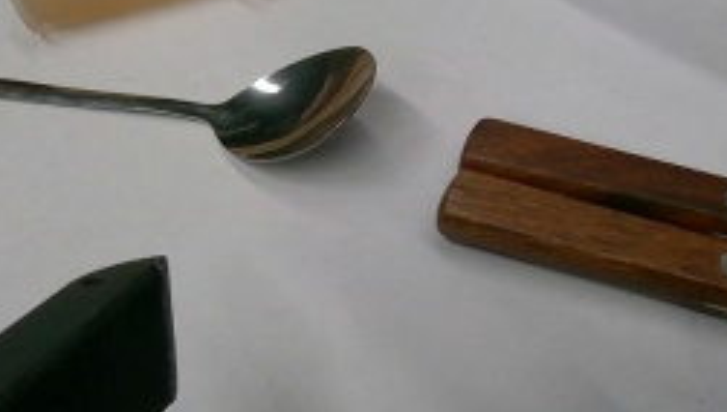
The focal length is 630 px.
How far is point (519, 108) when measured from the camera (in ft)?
0.540

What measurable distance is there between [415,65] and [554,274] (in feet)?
0.251

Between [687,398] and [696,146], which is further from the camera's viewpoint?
[696,146]

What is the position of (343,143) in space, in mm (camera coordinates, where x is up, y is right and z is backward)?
(16, -5, -165)

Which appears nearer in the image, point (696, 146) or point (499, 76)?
point (696, 146)

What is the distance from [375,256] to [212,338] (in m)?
0.039

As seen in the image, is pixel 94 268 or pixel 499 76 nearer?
pixel 94 268

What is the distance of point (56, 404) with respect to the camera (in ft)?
0.202

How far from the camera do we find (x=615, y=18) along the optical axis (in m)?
0.182

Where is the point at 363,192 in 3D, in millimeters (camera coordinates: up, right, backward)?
(3, 0, -154)

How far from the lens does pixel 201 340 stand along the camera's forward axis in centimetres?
13.6

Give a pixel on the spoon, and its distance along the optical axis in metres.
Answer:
[299, 103], 0.155 metres

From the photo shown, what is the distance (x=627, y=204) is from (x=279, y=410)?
0.276 ft

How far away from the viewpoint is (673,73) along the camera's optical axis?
16.5 cm

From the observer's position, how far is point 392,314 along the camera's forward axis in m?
0.133

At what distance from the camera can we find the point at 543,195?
135mm

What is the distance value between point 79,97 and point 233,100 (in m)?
0.051

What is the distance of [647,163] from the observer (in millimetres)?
135
